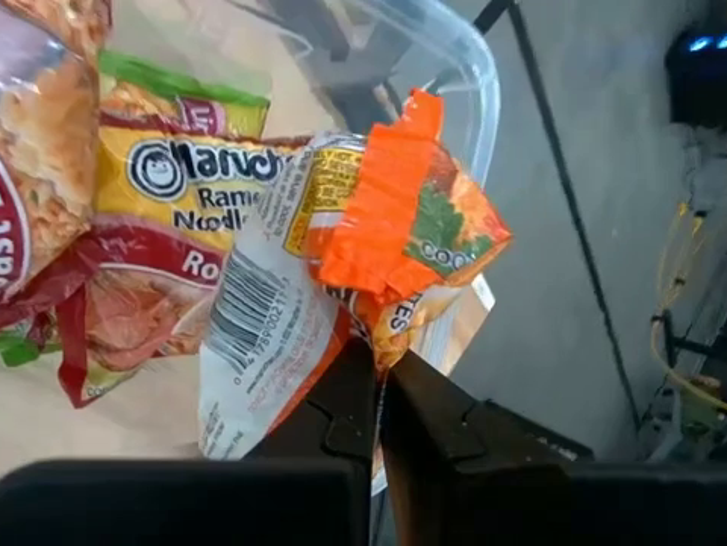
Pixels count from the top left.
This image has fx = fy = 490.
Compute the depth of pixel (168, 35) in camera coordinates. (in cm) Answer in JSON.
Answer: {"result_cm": 24.9}
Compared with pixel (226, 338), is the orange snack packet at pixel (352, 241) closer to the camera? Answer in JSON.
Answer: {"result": true}
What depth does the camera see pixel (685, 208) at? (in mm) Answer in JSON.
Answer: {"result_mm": 3680}
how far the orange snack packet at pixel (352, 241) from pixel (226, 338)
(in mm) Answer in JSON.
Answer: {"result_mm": 44}
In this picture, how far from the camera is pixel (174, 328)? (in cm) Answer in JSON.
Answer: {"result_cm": 19.7}
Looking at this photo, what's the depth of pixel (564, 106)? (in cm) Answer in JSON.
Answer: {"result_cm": 225.5}
